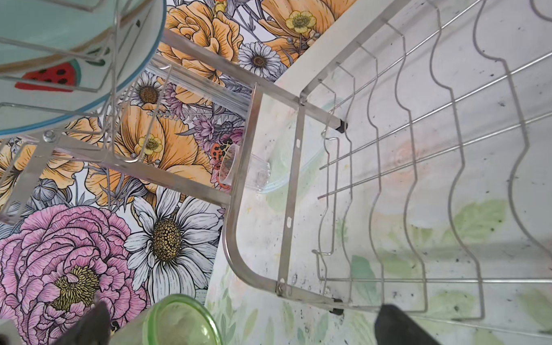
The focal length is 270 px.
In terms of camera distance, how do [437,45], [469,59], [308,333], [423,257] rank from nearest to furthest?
[423,257] < [469,59] < [437,45] < [308,333]

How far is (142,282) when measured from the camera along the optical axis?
0.67 meters

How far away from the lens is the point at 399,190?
30.4 cm

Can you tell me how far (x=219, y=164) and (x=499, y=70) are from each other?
2.273 ft

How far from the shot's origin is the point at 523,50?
24.8 cm

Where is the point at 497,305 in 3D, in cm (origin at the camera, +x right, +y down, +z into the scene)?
(14.9, 8.4, 21.0)

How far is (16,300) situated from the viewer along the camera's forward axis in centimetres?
53.4

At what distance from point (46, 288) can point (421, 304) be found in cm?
73.0

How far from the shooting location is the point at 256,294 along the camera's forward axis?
482 mm

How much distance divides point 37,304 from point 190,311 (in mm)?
621

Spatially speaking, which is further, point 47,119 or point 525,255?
point 525,255

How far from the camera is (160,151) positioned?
0.75 m

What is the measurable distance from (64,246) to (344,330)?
64.5 centimetres

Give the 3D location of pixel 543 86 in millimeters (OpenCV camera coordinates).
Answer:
(196, -61, 229)

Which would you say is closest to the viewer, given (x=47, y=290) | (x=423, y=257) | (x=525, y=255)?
(x=525, y=255)

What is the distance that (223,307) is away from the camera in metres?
0.58

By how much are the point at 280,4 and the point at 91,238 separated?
67.4cm

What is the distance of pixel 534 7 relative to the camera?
25.0 centimetres

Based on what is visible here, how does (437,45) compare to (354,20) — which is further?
(354,20)

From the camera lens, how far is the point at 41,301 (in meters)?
0.56

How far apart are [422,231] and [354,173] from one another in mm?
116

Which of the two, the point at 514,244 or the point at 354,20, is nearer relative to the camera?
the point at 514,244

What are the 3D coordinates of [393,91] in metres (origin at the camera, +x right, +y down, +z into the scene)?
(0.141, -0.094, 0.356)
